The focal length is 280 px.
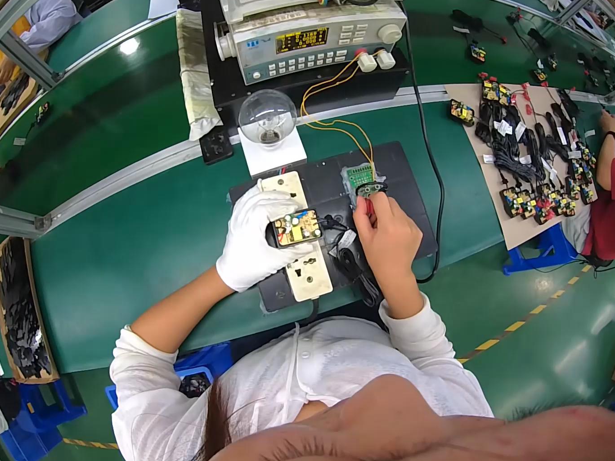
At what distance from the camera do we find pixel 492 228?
0.435 meters

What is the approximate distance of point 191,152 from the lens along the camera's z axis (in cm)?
42.8

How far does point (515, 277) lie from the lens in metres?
1.271

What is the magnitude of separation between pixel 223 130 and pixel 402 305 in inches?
15.44

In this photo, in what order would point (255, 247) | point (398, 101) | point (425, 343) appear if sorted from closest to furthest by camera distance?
point (255, 247) → point (425, 343) → point (398, 101)

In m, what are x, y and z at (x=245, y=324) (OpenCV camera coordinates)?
(-0.097, 0.143, 0.400)

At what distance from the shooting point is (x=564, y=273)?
1.274 m

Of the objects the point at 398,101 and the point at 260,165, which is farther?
the point at 398,101

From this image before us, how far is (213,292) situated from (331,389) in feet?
0.649

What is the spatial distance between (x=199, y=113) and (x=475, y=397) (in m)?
0.550

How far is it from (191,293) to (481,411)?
0.382m

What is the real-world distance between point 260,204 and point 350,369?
8.45 inches

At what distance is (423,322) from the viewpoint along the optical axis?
0.376 metres

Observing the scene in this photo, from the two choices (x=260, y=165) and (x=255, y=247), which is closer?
(x=255, y=247)

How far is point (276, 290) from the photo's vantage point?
0.381m

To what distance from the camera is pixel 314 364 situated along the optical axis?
282 millimetres

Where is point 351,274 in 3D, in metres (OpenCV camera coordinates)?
(0.059, 0.060, 0.372)

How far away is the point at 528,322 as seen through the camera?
1.316 meters

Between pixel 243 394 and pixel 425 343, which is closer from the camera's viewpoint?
pixel 243 394

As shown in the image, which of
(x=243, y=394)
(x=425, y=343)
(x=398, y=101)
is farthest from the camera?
(x=398, y=101)

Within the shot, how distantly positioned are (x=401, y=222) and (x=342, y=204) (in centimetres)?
10.1

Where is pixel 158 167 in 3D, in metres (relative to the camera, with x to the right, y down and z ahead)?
(-0.257, -0.110, 0.419)

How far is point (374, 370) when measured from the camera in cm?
26.8
